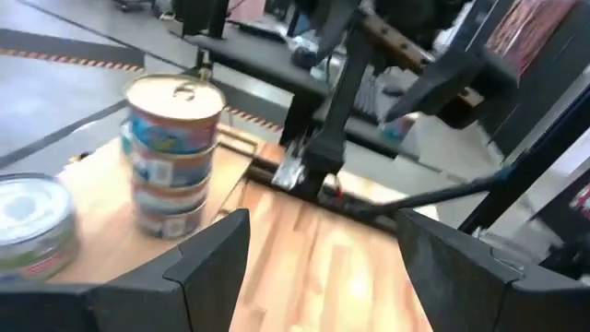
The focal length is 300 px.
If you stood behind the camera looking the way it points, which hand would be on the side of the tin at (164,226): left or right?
left

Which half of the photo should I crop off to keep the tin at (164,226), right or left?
right

